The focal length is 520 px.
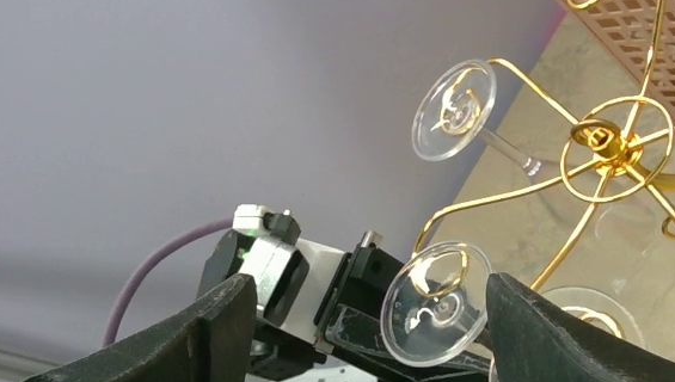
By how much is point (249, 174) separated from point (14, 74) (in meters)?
0.29

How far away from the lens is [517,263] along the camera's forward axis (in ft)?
2.21

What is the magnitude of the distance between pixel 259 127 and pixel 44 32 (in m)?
0.27

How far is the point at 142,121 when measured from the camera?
0.69 meters

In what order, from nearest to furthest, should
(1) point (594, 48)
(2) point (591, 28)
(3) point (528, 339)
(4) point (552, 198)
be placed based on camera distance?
(3) point (528, 339) → (2) point (591, 28) → (4) point (552, 198) → (1) point (594, 48)

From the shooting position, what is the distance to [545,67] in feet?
2.65

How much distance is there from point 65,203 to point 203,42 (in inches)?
10.61

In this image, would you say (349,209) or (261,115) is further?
(349,209)

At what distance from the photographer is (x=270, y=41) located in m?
0.72

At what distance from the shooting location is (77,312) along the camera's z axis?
0.72 metres

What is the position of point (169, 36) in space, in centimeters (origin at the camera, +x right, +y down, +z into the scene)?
(-20.7, -19.0, 67.3)

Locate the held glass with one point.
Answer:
[436, 318]

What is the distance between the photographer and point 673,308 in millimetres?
481

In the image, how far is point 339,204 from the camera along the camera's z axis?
2.665 feet

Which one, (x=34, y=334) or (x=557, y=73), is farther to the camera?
(x=557, y=73)

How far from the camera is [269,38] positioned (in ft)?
2.34

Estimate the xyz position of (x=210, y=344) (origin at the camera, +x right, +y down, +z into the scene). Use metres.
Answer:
(-0.026, 0.032, 0.107)

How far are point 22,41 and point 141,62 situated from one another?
4.91 inches
